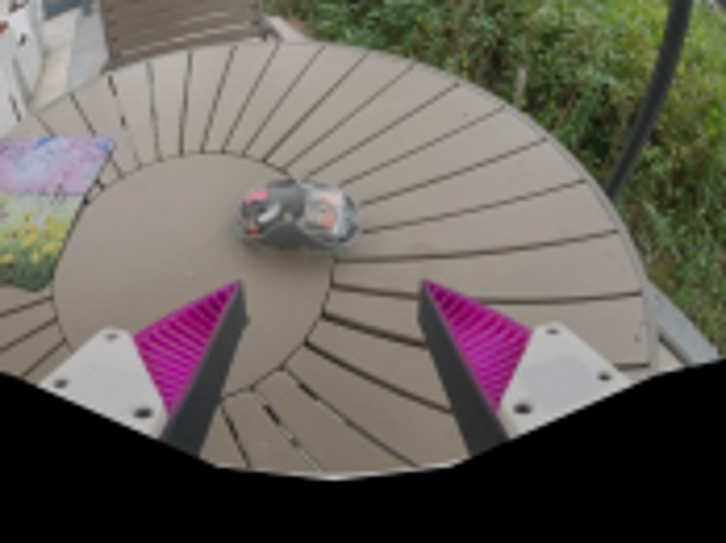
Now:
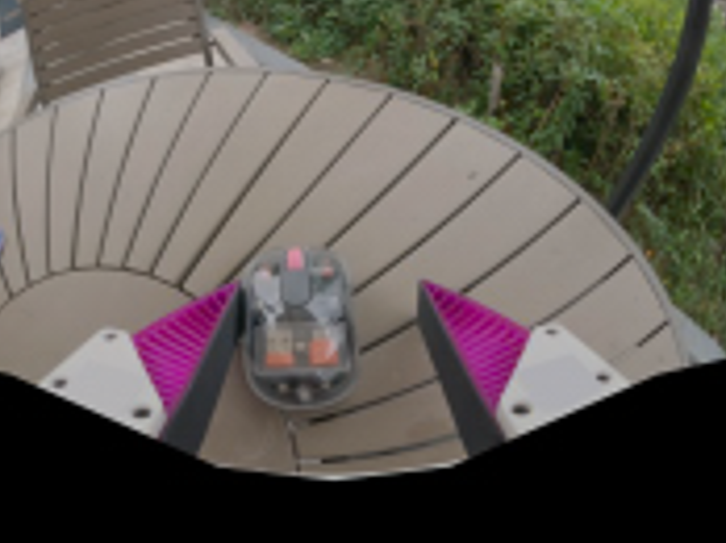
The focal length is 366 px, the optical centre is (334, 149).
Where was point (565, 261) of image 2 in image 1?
[522, 173]
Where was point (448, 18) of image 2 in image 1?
[480, 23]
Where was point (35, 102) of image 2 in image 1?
[105, 69]
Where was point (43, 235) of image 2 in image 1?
[151, 139]
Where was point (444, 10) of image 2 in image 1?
[476, 15]
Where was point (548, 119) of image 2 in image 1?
[565, 118]
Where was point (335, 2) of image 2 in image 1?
[377, 3]
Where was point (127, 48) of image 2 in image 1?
[193, 29]
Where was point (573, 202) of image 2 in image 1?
[536, 142]
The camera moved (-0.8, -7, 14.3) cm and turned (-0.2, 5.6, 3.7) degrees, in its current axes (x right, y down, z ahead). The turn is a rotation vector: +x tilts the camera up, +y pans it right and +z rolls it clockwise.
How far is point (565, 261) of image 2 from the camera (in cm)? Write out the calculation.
Same point in image 1: (522, 173)
Lens distortion: too large to triangulate
Estimated depth ~ 22.2 cm
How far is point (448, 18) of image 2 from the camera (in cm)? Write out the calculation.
Same point in image 1: (480, 23)
Lens distortion: too large to triangulate
Estimated depth ~ 156.5 cm
